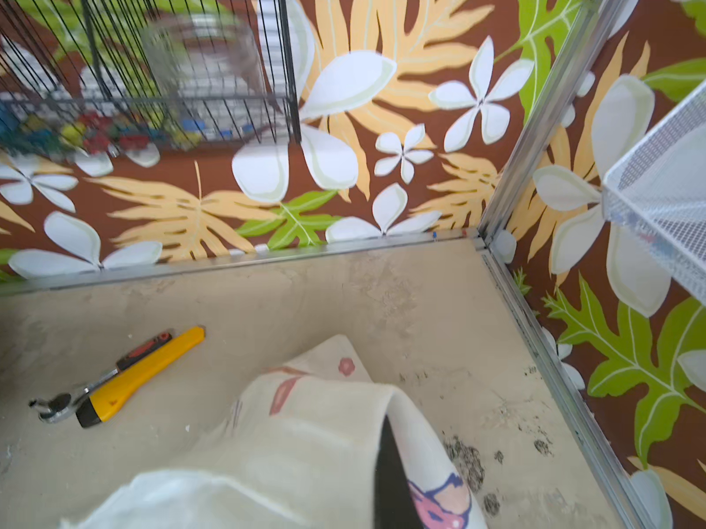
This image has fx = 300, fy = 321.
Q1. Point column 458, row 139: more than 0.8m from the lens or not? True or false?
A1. False.

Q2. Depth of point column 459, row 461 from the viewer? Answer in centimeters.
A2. That's 35.8cm.

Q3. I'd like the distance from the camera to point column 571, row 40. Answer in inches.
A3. Roughly 14.5in.

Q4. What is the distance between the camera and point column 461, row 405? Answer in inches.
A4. 15.6in from the camera.

